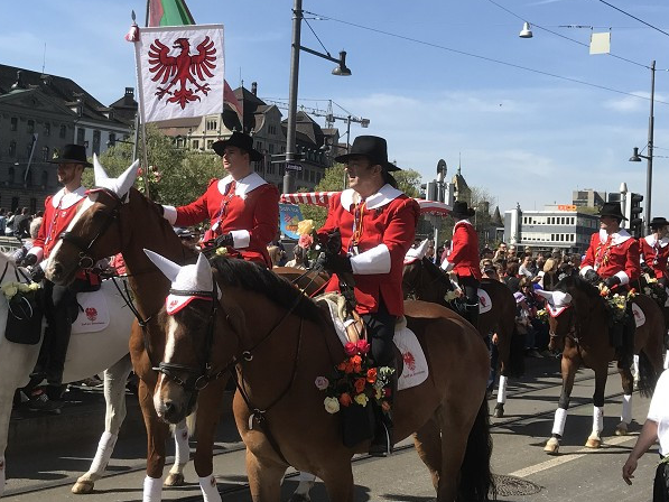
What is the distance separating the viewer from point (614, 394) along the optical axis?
14.6m

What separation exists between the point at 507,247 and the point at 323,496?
51.4ft

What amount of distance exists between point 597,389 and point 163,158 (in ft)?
184

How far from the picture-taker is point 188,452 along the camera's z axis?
28.2ft

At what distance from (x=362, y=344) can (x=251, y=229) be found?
2582 mm

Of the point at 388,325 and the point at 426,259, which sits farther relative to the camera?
the point at 426,259

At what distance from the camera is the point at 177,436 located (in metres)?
8.45

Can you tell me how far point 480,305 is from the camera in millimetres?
12057

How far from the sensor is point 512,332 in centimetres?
1284

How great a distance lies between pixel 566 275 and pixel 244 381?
713 cm

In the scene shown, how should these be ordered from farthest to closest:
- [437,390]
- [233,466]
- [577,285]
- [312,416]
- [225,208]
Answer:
1. [577,285]
2. [233,466]
3. [225,208]
4. [437,390]
5. [312,416]

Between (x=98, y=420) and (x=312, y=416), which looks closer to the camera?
(x=312, y=416)

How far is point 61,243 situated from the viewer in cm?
623

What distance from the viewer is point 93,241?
638 cm

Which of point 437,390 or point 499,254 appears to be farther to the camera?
point 499,254

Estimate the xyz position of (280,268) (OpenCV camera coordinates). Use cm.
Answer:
(-53, 16, 818)

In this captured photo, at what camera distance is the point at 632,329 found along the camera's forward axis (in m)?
11.4

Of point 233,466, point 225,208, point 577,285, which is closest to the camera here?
point 225,208

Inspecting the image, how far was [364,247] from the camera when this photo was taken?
5898mm

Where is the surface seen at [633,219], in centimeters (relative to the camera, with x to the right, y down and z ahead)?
(807, -88, 2277)

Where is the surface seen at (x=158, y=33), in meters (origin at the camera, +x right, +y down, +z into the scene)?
(-2.18, -2.70, 10.20)

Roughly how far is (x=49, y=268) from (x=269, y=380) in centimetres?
221

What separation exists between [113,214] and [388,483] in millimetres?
4100
